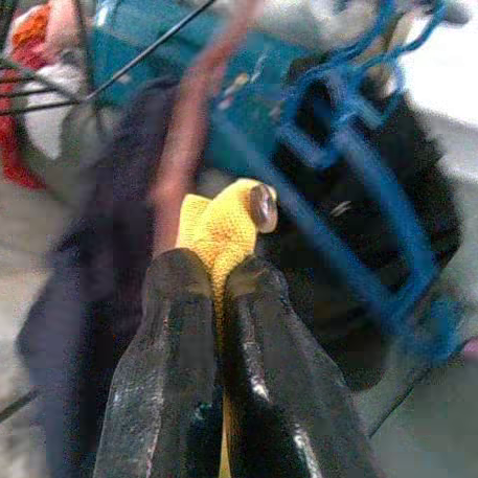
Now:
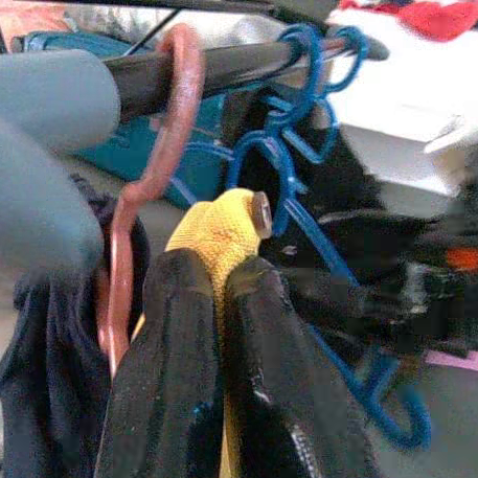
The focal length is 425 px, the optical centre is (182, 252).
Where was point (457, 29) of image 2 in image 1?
out of view
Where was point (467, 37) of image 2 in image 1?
out of view
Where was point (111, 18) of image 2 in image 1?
out of view
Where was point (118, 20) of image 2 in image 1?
out of view
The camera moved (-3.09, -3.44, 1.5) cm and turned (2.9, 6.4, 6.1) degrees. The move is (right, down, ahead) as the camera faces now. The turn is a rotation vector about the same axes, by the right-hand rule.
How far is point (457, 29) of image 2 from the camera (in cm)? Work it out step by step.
Same point in image 1: out of view, so can't triangulate
Depth by eye: about 75.2 cm
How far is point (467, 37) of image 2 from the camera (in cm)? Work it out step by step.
Same point in image 1: out of view, so can't triangulate
Depth by eye: about 76.4 cm
